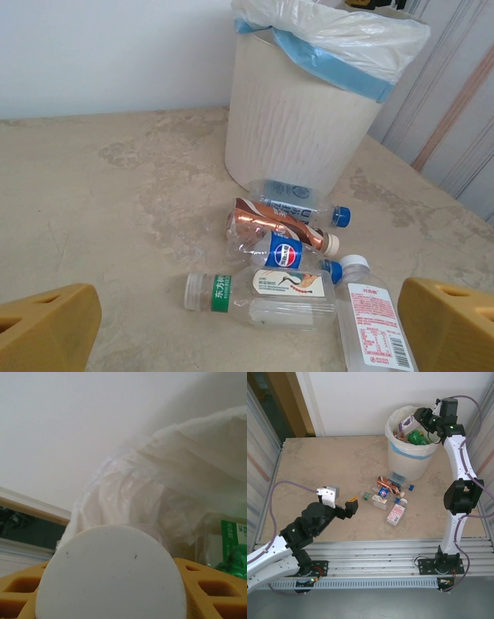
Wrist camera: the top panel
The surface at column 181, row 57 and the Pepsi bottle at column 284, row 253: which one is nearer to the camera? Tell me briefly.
The Pepsi bottle at column 284, row 253.
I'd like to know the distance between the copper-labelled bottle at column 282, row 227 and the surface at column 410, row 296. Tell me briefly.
~12.6 in
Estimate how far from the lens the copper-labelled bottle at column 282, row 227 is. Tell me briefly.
About 15.9 in from the camera.
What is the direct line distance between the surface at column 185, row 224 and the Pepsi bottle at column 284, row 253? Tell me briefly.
Close to 6.3 in.
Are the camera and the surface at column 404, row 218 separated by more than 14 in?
yes
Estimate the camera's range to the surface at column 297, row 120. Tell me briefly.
Depth: 16.1 in.
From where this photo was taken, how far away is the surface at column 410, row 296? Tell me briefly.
3.3 in from the camera.
